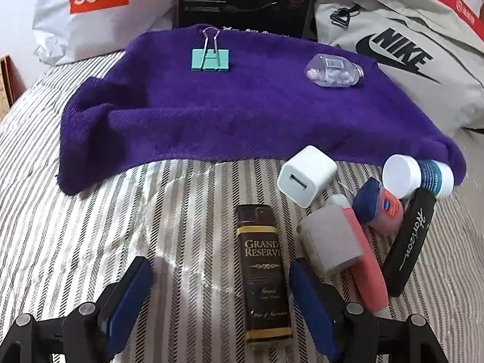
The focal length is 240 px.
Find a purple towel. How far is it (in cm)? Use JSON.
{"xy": [243, 116], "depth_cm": 14.0}
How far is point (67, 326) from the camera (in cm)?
5.8
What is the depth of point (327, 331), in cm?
6.6
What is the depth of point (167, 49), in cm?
24.7
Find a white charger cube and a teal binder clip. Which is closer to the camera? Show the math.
White charger cube: pixel (306, 181), depth ≈ 13.2 cm
Teal binder clip: pixel (210, 58), depth ≈ 23.2 cm
Compare the depths: 13.2 < 23.2
Answer: white charger cube
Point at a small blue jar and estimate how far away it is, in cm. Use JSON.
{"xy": [379, 207], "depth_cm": 12.8}
